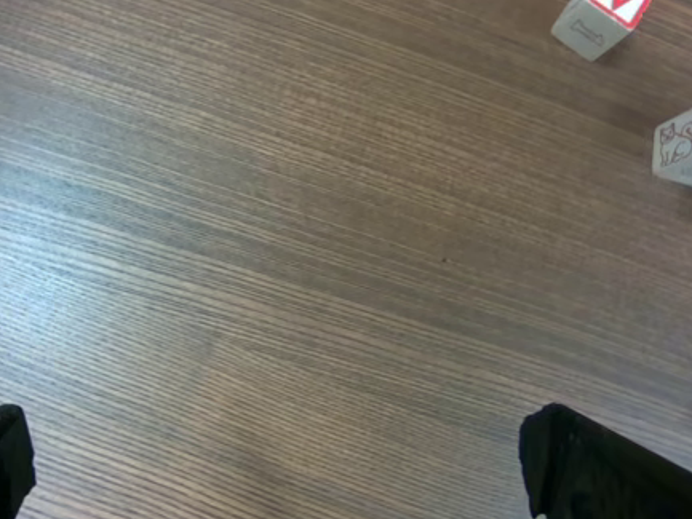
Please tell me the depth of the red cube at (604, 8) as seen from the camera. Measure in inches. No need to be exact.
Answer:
Somewhere near 11 inches.
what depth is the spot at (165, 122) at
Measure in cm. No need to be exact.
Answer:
I'd estimate 25 centimeters.
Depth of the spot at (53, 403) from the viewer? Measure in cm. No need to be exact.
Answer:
21 centimeters or so.
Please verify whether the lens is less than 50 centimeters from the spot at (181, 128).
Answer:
yes
